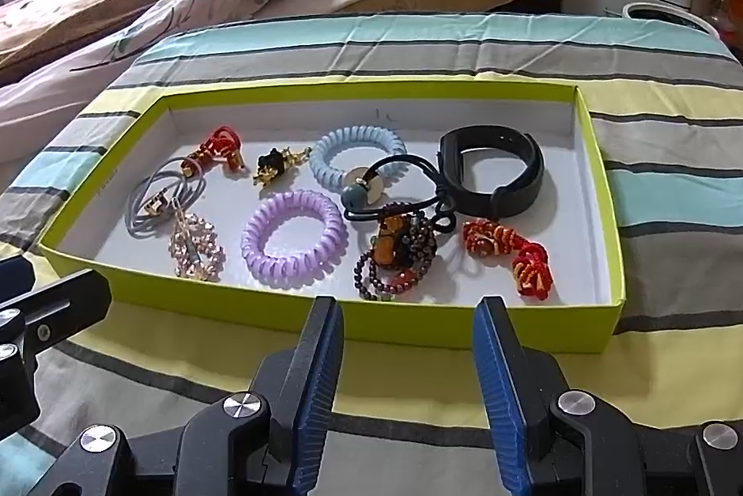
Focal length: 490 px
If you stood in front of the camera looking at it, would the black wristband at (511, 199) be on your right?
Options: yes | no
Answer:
no
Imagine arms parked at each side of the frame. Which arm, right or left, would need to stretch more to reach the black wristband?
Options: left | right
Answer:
left
